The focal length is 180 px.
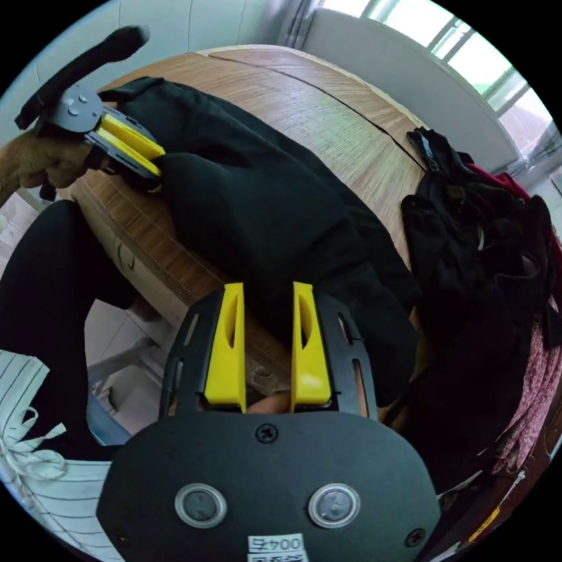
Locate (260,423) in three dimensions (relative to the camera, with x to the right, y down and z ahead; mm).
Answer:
(-6, 42, 44)

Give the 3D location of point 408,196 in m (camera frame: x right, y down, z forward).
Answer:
(0.296, -0.200, 0.349)

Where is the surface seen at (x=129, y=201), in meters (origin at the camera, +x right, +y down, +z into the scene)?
(-0.222, -0.124, 0.205)

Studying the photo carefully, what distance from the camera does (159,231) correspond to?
0.679 feet

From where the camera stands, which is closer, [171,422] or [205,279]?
[171,422]

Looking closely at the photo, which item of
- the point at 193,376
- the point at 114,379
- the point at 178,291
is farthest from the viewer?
the point at 114,379

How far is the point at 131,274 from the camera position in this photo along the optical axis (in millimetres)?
226

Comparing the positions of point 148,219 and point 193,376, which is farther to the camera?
point 148,219

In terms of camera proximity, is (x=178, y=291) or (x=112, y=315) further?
(x=112, y=315)

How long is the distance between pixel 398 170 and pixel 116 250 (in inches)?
25.77

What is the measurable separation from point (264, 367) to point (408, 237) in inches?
14.20

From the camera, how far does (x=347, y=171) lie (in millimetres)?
327

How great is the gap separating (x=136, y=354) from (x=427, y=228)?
90.3 centimetres

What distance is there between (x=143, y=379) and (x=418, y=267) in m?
1.01

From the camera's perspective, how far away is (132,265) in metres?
0.21

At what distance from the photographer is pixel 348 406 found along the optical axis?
55 millimetres

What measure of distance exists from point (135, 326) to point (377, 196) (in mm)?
950

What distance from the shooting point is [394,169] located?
1.282ft

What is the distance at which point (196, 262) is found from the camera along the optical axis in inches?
8.29

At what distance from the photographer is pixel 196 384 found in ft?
0.19

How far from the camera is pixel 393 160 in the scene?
402mm

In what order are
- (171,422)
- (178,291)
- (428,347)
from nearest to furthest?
(171,422)
(178,291)
(428,347)

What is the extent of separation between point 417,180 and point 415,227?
24.0 cm
